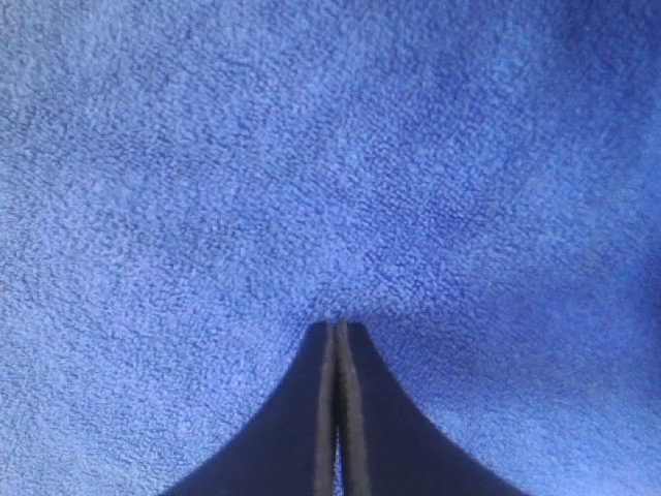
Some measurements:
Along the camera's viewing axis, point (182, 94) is 0.108 m out.
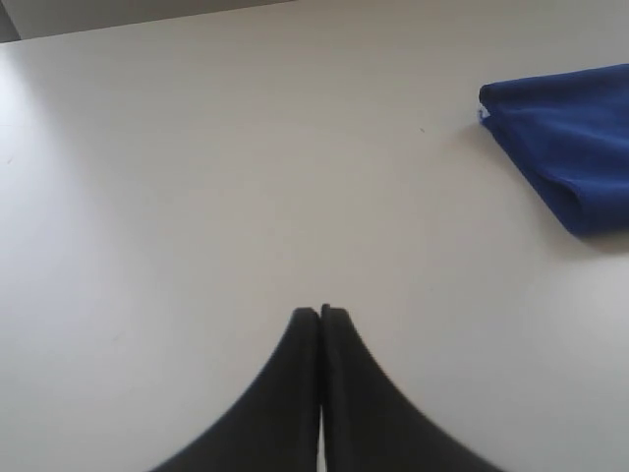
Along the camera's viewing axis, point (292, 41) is 0.574 m out.
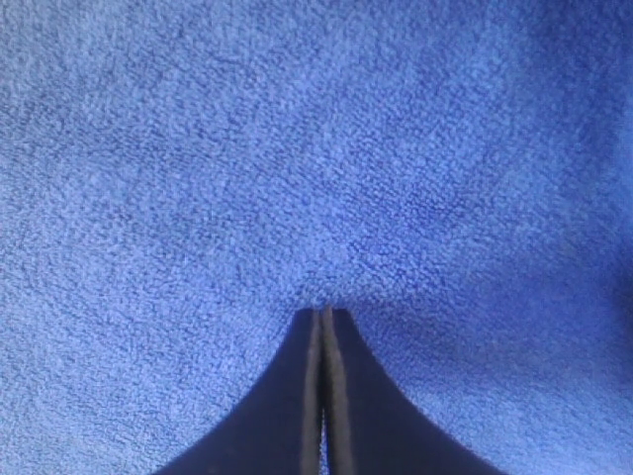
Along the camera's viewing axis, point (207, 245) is 0.118 m out.
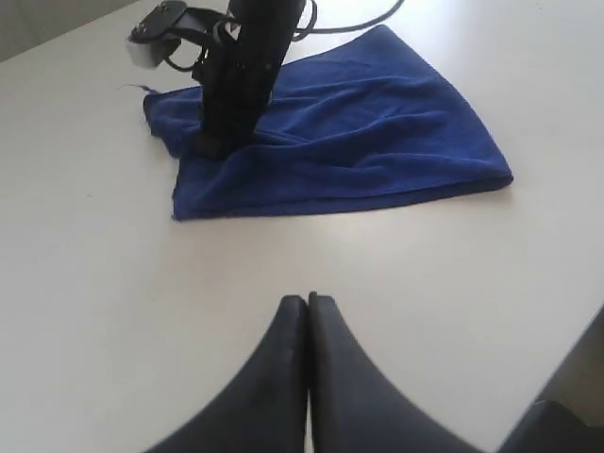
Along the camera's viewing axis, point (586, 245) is 0.373 m out.
